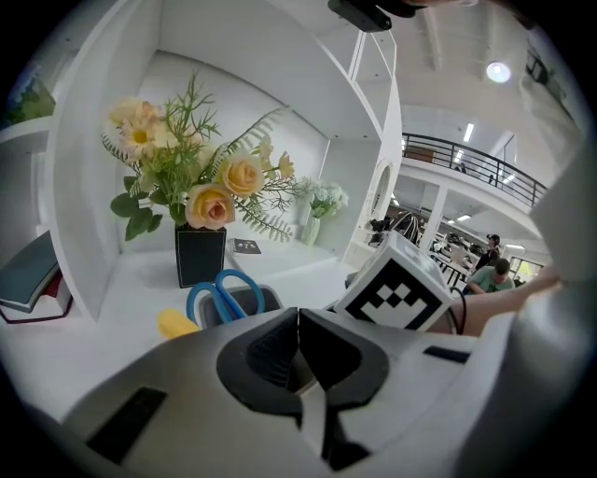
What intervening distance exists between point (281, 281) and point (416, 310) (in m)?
0.300

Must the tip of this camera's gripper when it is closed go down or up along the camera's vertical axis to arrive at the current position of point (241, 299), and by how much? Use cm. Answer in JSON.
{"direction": "down", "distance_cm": 2.0}

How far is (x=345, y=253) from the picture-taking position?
1.877 ft

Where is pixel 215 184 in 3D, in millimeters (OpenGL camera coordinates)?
(-63, 41, -94)

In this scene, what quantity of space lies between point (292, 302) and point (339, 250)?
366 millimetres

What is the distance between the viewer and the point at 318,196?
484mm

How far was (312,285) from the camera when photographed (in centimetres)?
36.7

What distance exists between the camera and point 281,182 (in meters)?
0.162

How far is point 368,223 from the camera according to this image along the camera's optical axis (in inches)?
53.49

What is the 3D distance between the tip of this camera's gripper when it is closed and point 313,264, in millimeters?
355

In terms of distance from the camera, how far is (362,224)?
1.276m

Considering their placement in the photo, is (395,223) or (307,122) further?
(395,223)

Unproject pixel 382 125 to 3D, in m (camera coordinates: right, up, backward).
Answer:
(0.320, 0.428, -0.397)

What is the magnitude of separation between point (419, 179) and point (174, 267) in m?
4.646

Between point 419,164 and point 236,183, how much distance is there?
4.605 metres

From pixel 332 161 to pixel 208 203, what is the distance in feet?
2.002

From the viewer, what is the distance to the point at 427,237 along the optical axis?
9.271 feet

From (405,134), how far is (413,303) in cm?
528.8

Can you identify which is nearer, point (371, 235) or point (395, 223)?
point (371, 235)

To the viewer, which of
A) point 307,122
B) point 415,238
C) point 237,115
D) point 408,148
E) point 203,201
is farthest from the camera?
point 408,148

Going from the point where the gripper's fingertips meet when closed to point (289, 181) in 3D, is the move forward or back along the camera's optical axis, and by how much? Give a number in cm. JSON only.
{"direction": "forward", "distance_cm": 5.5}

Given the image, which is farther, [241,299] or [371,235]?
[371,235]

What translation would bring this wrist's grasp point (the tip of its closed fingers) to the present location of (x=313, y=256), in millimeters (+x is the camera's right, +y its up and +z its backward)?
(51, -11, -408)

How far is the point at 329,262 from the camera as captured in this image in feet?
1.772

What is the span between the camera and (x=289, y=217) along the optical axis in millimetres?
611

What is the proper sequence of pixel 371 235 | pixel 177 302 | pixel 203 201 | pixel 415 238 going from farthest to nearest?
pixel 415 238
pixel 371 235
pixel 177 302
pixel 203 201

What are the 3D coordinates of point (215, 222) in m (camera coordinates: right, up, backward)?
(-0.067, 0.013, -0.105)
